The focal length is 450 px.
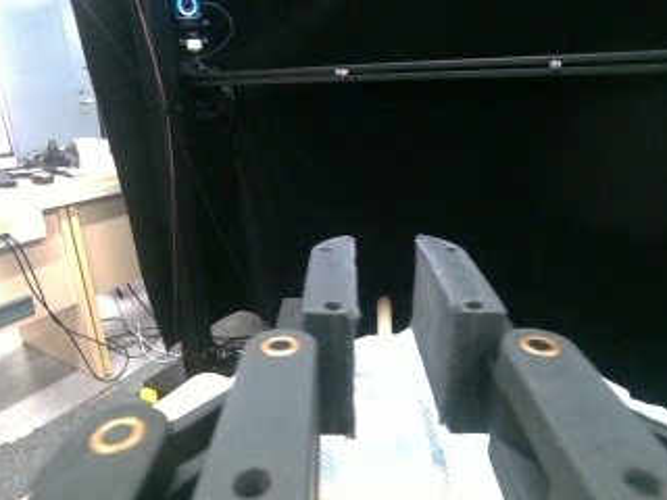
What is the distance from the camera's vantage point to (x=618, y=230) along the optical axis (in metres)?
0.945

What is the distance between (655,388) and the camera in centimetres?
98.7

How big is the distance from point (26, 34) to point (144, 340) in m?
3.741

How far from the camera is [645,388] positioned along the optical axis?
39.38 inches

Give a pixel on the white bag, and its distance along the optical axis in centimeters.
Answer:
(397, 415), 26.0 centimeters

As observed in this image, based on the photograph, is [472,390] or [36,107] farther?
[36,107]

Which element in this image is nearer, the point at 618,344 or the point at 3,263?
the point at 618,344

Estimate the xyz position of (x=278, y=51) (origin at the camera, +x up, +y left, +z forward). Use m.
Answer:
(0.564, 0.156, 1.280)

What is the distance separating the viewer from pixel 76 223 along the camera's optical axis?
1.547 metres

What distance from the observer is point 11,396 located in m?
1.647

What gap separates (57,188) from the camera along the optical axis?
4.875 feet

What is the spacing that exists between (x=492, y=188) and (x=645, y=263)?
1.156 feet

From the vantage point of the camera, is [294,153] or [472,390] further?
[294,153]

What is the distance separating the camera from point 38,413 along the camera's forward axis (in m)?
1.548

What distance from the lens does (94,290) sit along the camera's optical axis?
1653 mm

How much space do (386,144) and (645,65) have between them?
57.5cm

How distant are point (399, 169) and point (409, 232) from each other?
17.2 cm

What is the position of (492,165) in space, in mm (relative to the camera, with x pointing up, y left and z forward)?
(198, -373, 1053)
